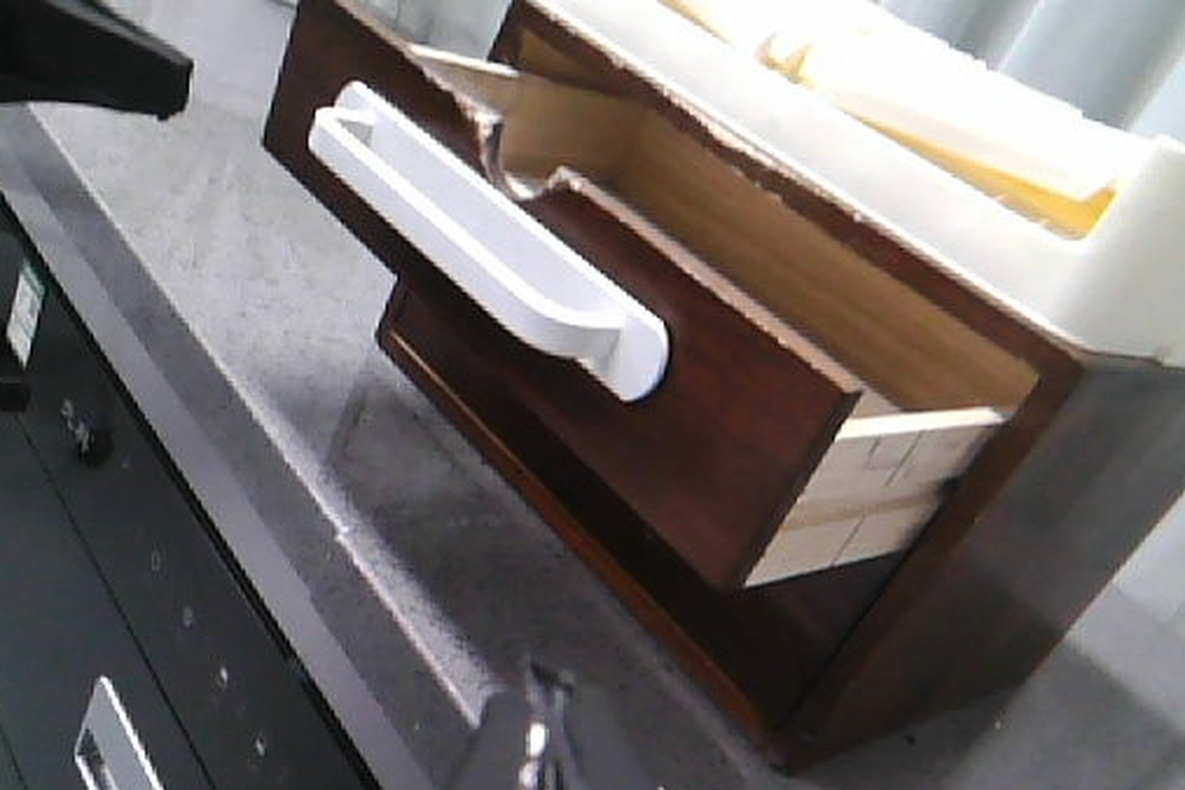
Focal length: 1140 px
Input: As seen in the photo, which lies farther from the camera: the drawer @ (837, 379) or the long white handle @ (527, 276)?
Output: the long white handle
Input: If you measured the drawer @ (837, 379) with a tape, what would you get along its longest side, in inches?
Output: 13.1 inches
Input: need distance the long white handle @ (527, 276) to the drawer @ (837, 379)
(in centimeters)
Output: 12.6 centimeters
